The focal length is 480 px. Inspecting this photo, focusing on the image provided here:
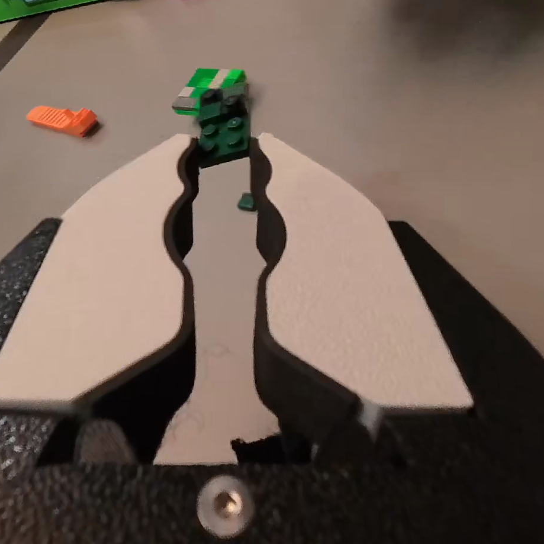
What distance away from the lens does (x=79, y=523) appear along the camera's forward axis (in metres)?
0.052

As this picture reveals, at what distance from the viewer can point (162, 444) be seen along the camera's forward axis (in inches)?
6.76

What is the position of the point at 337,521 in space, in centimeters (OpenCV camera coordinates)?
(0.6, 2.4, 5.6)

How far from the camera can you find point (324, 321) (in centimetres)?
7.9

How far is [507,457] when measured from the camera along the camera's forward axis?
67mm

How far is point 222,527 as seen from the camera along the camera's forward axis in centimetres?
5.9

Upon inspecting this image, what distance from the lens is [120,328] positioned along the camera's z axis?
0.074 metres

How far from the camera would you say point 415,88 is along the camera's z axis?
0.225 metres

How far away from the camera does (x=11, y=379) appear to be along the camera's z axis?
66mm

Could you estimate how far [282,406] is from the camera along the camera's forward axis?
0.080 m
